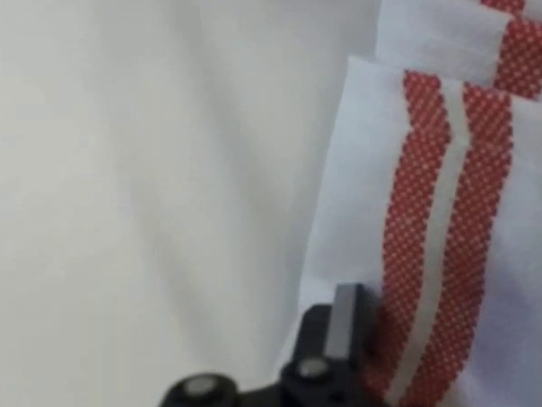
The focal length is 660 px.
Depth estimate for the spot at pixel (182, 301), please. I need it in cm. Tell me briefly.

Around 19.8 cm.

Which is closer: the spot at pixel (234, 188), the striped cloth located at (532, 206)? Answer in a sentence.

It's the striped cloth located at (532, 206).

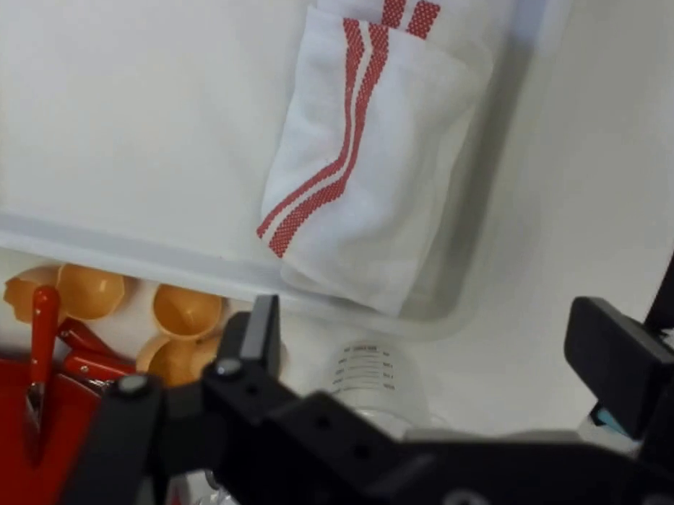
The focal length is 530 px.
Depth estimate for the spot at pixel (162, 458), please. I need it in cm. Tell me briefly.

Around 9.9 cm.

Which is closer: the spot at pixel (597, 200), the spot at pixel (212, 431)? Answer in a sentence.

It's the spot at pixel (212, 431).

